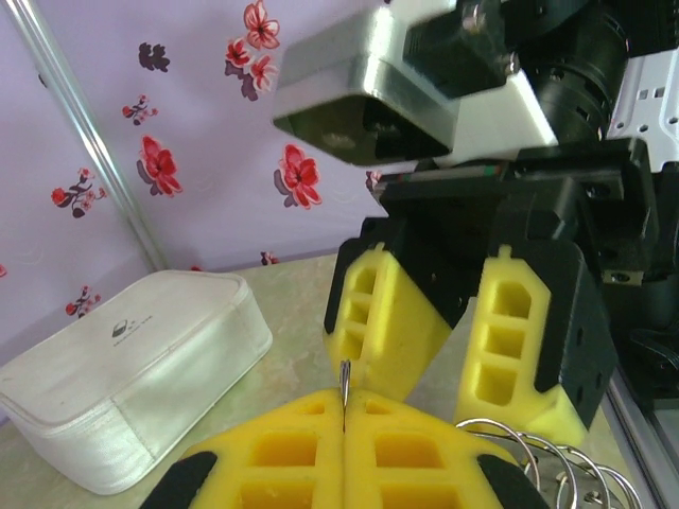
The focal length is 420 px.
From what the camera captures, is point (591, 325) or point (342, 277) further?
point (342, 277)

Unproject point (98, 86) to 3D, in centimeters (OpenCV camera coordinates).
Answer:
(-42.9, -29.8, 73.4)

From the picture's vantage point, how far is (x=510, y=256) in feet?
0.381

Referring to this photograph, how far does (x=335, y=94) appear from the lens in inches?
3.78

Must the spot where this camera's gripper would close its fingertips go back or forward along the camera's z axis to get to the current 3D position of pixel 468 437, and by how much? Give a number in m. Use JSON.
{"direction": "back", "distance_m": 0.026}

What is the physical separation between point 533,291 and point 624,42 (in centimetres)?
14.1

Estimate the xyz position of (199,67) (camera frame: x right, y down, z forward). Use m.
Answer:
(-0.231, -0.309, 0.685)

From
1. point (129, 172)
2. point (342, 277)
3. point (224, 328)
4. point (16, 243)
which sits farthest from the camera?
point (129, 172)

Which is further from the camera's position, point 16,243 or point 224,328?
point 16,243

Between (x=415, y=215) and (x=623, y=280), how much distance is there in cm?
7.5

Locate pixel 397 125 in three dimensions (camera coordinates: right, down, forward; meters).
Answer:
(0.014, -0.032, 0.103)

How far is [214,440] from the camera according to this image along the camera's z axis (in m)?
0.068

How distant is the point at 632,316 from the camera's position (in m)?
0.355

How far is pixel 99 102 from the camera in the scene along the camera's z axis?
74.7cm

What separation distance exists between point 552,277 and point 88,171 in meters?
0.854

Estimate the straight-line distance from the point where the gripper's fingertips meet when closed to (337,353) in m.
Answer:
0.055

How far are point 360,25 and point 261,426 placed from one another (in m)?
0.088

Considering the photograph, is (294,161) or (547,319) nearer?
(547,319)

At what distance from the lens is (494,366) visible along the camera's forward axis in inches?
4.34

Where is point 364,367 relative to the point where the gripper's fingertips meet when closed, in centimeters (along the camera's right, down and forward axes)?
(0.7, 0.8, 4.5)

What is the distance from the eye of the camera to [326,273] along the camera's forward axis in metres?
0.676

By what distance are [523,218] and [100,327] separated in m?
0.536

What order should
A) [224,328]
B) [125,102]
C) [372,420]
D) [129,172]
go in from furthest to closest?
1. [129,172]
2. [125,102]
3. [224,328]
4. [372,420]

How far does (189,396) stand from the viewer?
43.2 centimetres

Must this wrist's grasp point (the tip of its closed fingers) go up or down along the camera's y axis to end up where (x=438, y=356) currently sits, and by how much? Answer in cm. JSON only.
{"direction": "down", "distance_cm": 7.6}

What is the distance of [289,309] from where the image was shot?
1.996 ft
